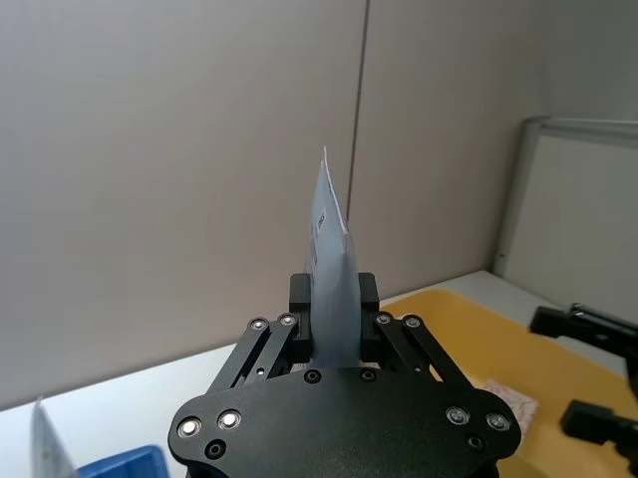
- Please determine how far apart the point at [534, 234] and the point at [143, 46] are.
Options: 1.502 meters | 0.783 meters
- 0.783 meters
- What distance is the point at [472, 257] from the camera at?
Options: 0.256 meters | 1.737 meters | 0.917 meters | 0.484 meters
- 0.917 meters
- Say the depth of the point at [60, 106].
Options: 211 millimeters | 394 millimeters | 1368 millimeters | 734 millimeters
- 394 millimeters
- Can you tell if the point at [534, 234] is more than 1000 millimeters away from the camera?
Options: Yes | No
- No
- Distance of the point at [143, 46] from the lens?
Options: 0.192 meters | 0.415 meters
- 0.415 meters
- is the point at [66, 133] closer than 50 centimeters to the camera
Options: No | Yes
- Yes
